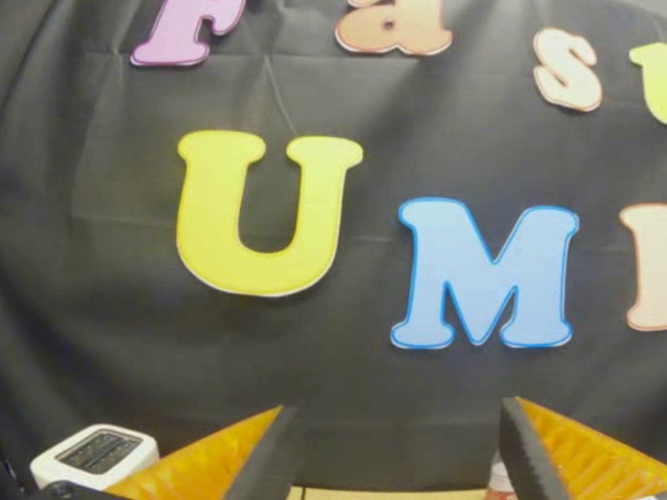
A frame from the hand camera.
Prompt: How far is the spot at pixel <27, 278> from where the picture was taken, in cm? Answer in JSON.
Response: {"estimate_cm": 73.7}

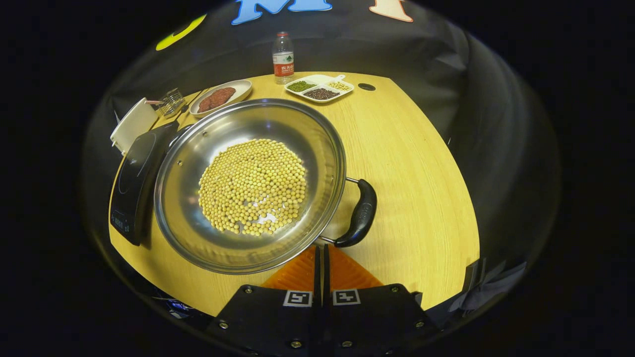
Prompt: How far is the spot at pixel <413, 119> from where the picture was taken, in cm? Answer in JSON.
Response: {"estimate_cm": 31.2}

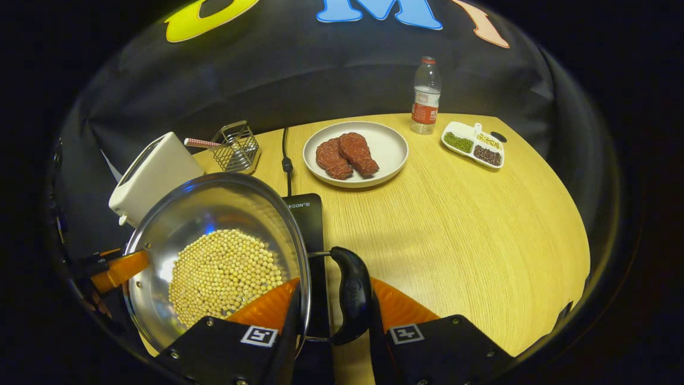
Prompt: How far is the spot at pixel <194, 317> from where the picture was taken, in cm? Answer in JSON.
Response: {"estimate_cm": 12.0}

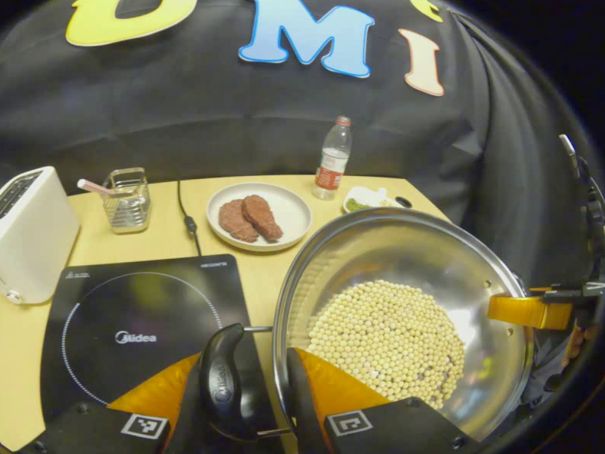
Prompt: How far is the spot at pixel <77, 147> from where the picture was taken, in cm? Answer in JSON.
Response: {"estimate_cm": 32.2}

